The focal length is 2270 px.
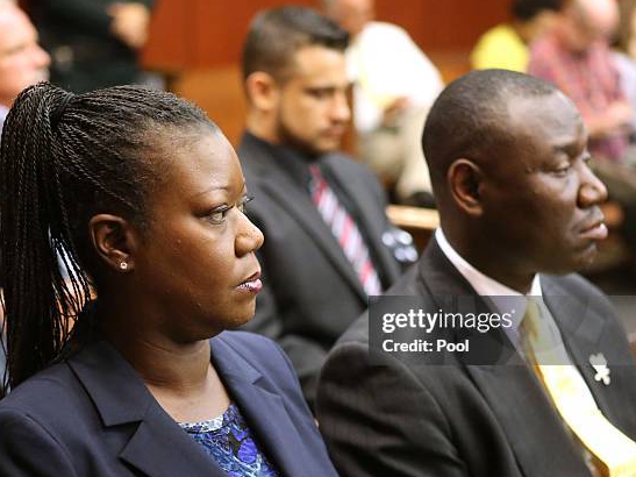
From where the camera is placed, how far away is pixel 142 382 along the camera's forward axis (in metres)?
3.07

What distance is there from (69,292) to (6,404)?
0.28 meters

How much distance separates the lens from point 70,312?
314 centimetres

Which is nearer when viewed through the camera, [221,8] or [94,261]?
[94,261]

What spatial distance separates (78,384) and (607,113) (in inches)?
363

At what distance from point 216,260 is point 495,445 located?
0.90 metres

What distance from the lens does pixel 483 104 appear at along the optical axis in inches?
161

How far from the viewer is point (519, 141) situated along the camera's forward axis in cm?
402

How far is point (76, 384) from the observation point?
300 cm

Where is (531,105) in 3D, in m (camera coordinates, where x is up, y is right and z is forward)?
(0.24, 0.38, 4.06)

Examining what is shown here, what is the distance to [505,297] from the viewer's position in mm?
4135

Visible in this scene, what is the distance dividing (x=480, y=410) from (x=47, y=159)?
3.49 ft

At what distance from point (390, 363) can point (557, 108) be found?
0.62 meters

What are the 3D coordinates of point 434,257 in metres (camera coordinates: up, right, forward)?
(-0.04, 0.21, 4.17)

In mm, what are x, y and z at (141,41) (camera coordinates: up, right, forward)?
(950, -851, 10927)

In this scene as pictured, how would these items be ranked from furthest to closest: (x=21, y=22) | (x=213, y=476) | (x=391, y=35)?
(x=391, y=35), (x=21, y=22), (x=213, y=476)

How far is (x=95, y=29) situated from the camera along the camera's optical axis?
1053 cm

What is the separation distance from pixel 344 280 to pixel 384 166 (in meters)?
4.35

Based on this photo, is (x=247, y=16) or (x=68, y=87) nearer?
(x=68, y=87)

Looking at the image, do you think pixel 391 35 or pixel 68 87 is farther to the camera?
pixel 391 35

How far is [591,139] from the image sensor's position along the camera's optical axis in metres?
11.9

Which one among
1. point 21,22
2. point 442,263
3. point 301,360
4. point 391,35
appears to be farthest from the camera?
point 391,35

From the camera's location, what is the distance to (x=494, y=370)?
12.9ft
